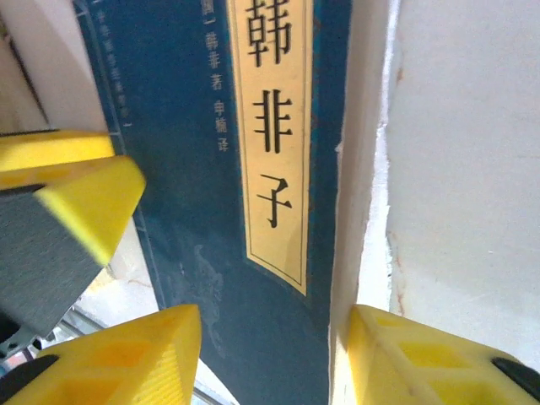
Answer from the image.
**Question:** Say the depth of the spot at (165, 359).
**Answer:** Around 6.7 centimeters.

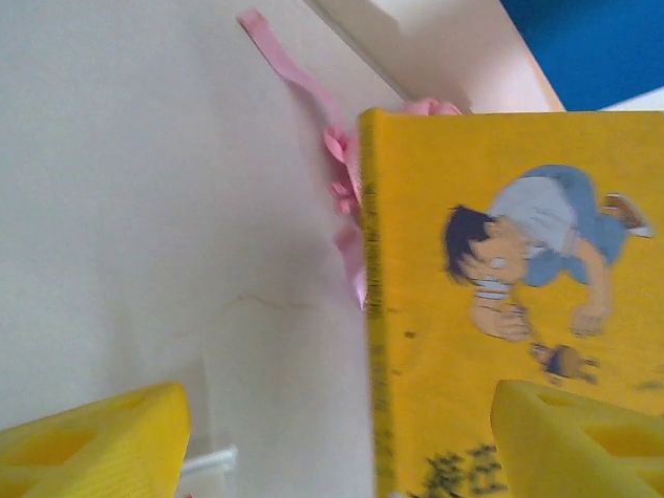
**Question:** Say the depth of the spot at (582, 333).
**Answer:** Around 16.3 centimeters.

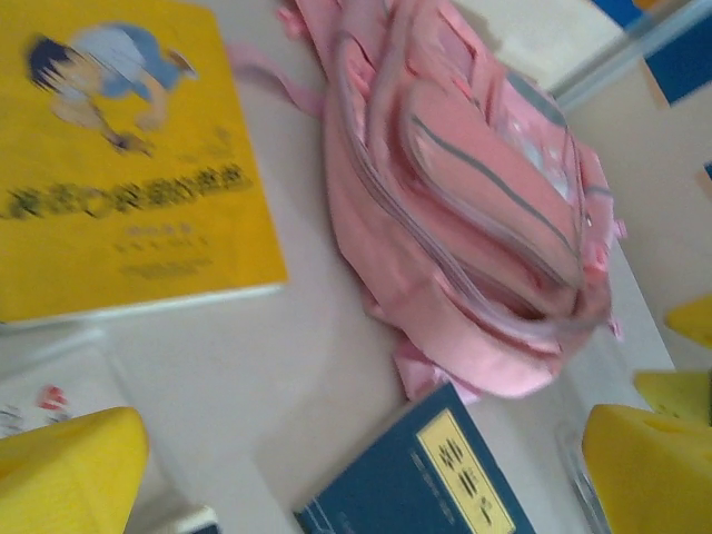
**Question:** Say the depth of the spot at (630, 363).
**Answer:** Around 52.8 centimeters.

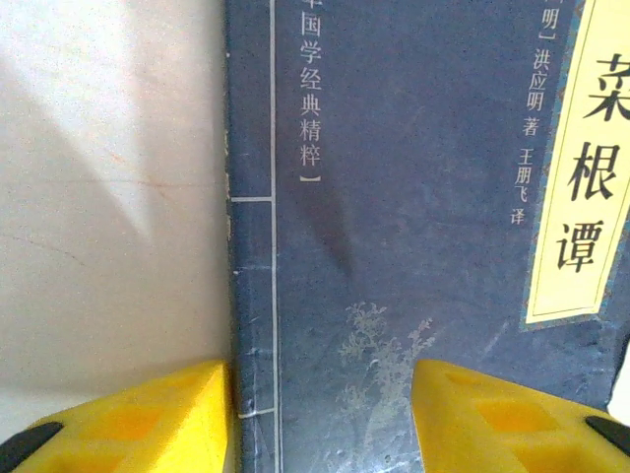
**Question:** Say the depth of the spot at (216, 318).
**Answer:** Around 8.9 centimeters.

